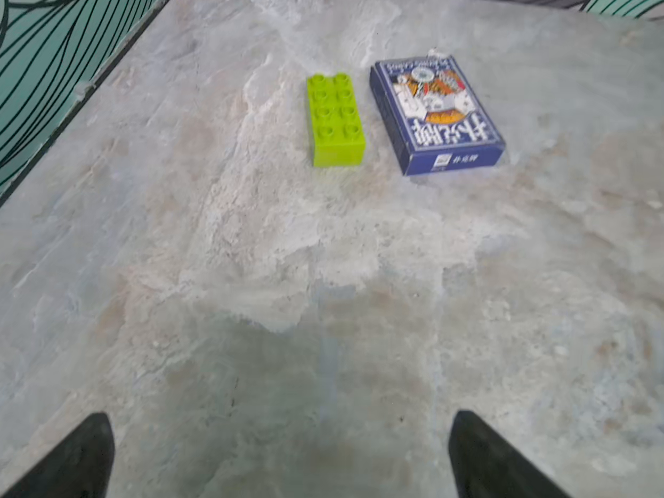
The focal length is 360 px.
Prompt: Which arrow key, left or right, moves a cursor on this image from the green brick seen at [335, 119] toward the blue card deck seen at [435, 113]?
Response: Right

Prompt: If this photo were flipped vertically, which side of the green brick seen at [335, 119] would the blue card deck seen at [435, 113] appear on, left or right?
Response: Right

